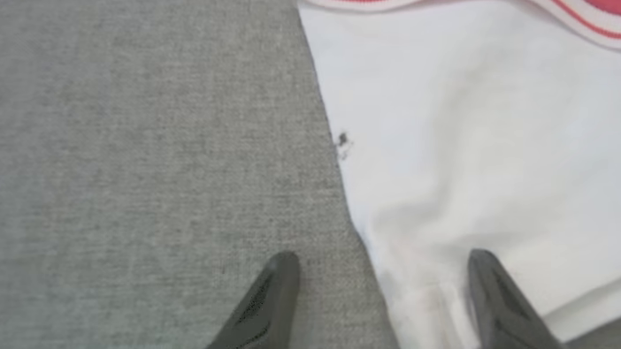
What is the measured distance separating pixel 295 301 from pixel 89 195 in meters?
0.058

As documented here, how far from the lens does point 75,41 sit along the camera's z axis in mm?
147

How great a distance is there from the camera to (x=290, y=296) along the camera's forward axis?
0.090 m

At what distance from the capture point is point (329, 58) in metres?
0.133

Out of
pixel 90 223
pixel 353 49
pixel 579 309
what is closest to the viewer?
pixel 579 309

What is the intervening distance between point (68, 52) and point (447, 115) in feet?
0.371

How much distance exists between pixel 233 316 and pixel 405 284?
36 mm

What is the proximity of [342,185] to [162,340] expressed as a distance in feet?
0.176

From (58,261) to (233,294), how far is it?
0.132 feet

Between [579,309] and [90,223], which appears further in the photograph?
[90,223]

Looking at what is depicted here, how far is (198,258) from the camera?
0.333 feet

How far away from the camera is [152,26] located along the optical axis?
0.149 meters

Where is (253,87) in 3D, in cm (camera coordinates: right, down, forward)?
(-1.6, -2.4, 13.1)

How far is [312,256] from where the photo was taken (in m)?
0.100

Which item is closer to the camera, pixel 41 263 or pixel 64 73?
pixel 41 263

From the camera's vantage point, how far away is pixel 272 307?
8.3 centimetres

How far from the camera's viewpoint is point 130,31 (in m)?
0.148

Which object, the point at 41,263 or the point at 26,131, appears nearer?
the point at 41,263

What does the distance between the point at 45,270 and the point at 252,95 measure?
6.6cm

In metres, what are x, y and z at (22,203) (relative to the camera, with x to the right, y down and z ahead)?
(-0.068, 0.007, 0.113)

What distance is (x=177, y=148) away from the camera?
0.120m

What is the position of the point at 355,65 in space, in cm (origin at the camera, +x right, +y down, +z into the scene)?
(1.3, -3.1, 12.9)

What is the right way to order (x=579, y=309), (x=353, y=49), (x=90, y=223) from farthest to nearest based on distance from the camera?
(x=353, y=49), (x=90, y=223), (x=579, y=309)
